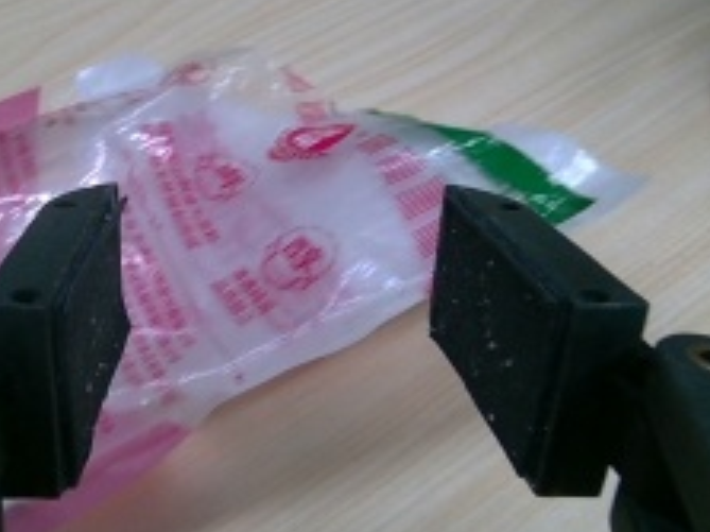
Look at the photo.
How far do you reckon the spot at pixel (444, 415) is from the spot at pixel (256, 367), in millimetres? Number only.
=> 65
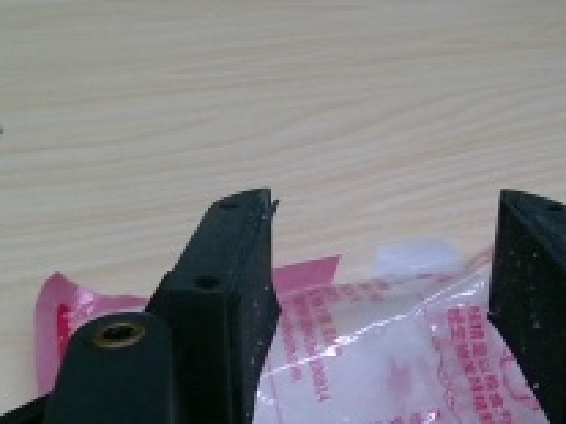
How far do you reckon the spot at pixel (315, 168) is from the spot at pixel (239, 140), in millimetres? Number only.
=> 41
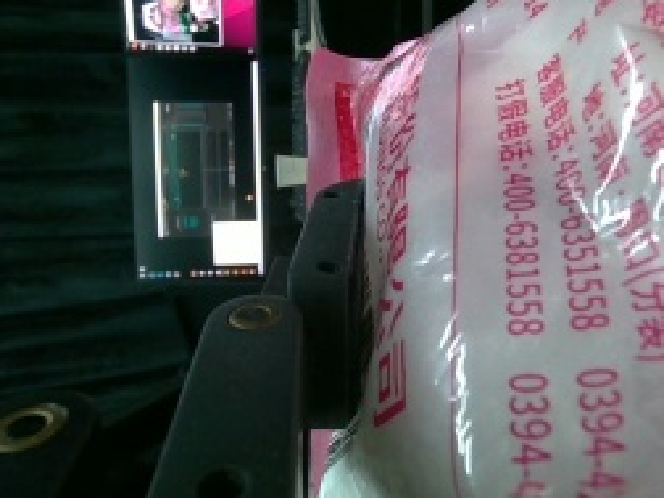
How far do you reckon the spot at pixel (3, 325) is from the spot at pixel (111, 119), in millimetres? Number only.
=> 822
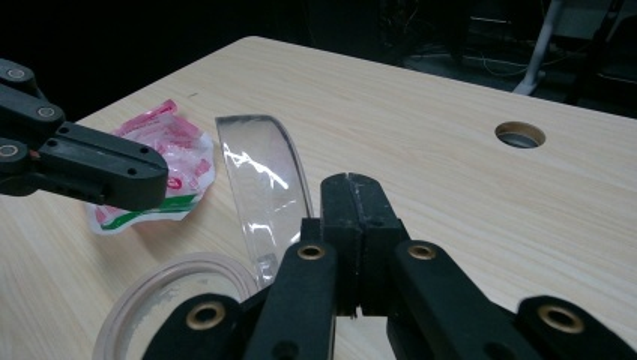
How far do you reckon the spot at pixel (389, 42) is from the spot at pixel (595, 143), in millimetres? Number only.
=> 1603
